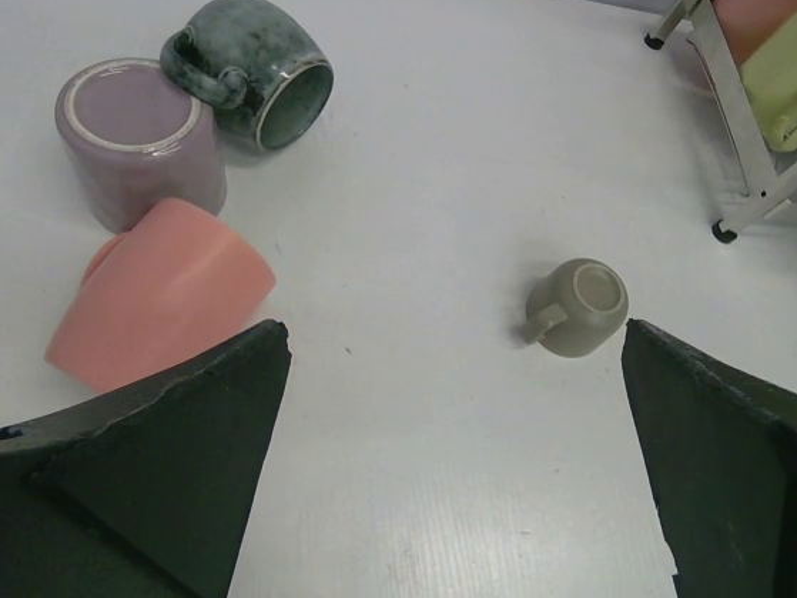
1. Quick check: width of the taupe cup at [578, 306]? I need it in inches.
2.9 inches.
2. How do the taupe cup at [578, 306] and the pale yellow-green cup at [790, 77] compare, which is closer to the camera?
The taupe cup.
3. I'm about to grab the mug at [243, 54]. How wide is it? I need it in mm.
106 millimetres.
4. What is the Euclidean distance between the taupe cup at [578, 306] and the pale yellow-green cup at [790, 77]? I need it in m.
0.319 metres.
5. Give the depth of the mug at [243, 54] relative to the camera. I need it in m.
0.354 metres.
